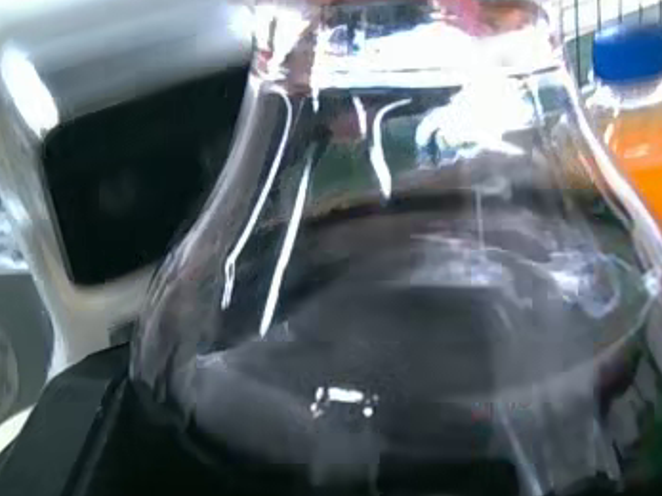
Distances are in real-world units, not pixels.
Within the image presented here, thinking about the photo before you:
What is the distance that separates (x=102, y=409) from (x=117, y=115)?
0.048 meters

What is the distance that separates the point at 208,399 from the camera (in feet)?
0.207

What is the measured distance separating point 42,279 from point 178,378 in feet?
0.248

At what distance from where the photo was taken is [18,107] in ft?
0.336

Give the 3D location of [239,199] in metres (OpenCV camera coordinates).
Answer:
(-0.009, -0.005, 0.072)

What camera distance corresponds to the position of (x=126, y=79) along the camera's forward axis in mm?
105

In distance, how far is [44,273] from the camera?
0.129m

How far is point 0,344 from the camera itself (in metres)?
0.201

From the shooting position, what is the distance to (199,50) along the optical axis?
0.110 m

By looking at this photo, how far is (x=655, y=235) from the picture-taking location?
0.228 feet

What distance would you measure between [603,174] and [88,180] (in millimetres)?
70

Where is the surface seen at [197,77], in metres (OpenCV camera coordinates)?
(-0.019, -0.024, 0.109)

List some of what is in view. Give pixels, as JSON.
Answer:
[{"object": "bottle", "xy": [428, 428]}]

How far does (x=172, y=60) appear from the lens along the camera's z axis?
0.355 feet
